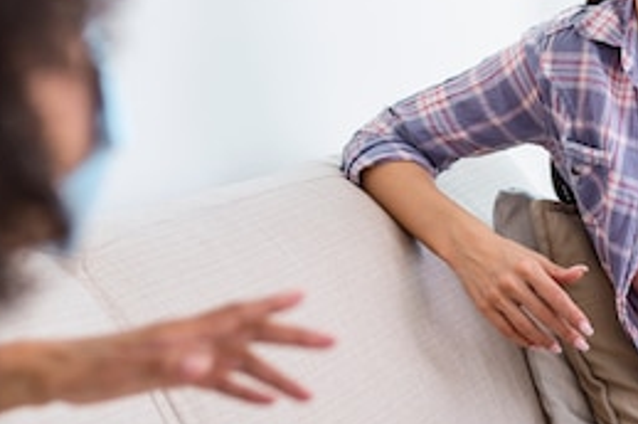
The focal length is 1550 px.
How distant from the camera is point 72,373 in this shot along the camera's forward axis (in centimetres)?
85

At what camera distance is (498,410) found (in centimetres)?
171

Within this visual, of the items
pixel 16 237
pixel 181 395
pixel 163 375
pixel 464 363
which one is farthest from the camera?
pixel 464 363

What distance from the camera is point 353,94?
6.54ft

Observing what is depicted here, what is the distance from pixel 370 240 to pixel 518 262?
16cm

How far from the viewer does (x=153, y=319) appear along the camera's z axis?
134 cm

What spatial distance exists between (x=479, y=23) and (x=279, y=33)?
0.57 metres

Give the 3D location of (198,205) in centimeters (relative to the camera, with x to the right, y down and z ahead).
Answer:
(-12, -1, 152)

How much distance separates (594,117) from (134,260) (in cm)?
64

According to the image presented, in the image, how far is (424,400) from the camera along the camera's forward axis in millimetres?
1585

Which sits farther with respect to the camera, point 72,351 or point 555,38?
point 555,38

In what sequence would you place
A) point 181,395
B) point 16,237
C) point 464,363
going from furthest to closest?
point 464,363 → point 181,395 → point 16,237

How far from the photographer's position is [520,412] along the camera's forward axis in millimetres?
1753

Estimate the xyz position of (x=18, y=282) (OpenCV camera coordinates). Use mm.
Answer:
(-128, 30, 669)

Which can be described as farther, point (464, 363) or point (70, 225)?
point (464, 363)

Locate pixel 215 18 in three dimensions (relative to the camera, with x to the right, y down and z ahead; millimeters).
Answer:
(-114, -213, 1700)

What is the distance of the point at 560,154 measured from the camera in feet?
6.08

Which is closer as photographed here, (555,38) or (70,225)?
(70,225)

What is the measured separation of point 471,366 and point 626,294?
220mm

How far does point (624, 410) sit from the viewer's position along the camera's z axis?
5.83ft

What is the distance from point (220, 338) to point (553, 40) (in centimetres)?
105

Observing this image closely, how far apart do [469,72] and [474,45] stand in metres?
0.44

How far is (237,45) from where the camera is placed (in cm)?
174
